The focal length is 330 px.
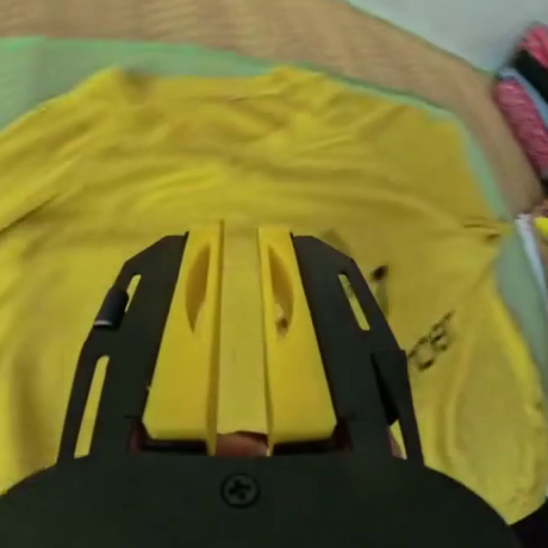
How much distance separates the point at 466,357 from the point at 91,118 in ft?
1.352

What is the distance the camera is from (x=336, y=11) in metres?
0.462

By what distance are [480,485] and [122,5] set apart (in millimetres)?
638

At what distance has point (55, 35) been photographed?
0.690 ft

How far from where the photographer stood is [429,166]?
16.17 inches

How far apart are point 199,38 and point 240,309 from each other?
281 millimetres

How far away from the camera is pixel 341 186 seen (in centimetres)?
30.7

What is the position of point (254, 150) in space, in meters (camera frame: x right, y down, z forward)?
(-0.016, -0.103, 0.269)

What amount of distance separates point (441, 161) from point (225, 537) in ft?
1.667

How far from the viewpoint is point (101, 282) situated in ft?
0.599

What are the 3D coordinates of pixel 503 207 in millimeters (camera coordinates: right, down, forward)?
(421, -109, 528)

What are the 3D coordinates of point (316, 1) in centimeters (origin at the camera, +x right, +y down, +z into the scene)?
(8.2, -44.8, 44.2)

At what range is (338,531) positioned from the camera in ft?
0.151

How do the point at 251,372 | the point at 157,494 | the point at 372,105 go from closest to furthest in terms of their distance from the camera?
the point at 157,494 → the point at 251,372 → the point at 372,105

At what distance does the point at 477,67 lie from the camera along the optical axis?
2.584 ft

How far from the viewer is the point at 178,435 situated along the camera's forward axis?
0.205ft

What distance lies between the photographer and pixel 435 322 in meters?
0.319

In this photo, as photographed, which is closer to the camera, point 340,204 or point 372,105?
point 340,204

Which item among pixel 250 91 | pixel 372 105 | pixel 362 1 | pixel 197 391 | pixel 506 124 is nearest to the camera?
pixel 197 391

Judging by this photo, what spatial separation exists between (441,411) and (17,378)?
332 millimetres

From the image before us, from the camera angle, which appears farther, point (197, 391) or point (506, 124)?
point (506, 124)

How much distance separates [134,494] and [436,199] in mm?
437

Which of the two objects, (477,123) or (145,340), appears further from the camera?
(477,123)
